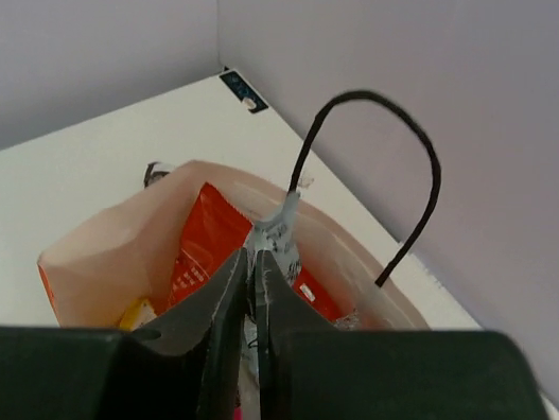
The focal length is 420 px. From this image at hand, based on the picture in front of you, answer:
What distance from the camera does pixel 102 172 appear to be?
22.93 inches

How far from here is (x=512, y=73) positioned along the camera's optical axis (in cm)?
36.5

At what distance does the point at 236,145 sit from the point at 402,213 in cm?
26.6

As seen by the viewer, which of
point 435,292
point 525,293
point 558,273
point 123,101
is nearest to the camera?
point 558,273

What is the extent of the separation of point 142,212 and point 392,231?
1.345 ft

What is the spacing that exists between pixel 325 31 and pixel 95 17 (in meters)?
0.320

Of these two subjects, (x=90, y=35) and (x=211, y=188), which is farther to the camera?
(x=90, y=35)

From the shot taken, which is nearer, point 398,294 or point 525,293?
point 398,294

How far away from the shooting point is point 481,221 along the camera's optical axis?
0.460 meters

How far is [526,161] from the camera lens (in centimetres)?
38.9

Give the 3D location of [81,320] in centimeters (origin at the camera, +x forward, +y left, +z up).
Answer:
(25.7, 12.5, -7.0)

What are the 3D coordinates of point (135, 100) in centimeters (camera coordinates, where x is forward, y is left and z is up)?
(71.1, 24.9, 19.0)

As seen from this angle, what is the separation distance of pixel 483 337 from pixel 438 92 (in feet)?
1.469

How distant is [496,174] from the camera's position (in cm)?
42.1

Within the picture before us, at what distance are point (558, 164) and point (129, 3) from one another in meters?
0.569

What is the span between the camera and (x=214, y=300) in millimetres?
100

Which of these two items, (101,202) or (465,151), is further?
(101,202)

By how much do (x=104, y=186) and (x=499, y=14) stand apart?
0.497 m

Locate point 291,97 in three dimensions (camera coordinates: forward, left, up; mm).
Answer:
(649, -18, 176)

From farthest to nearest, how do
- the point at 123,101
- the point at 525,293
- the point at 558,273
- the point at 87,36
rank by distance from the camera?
the point at 123,101
the point at 87,36
the point at 525,293
the point at 558,273

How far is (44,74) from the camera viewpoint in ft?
1.914

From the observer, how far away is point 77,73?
61.4cm

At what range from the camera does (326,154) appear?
25.49 inches
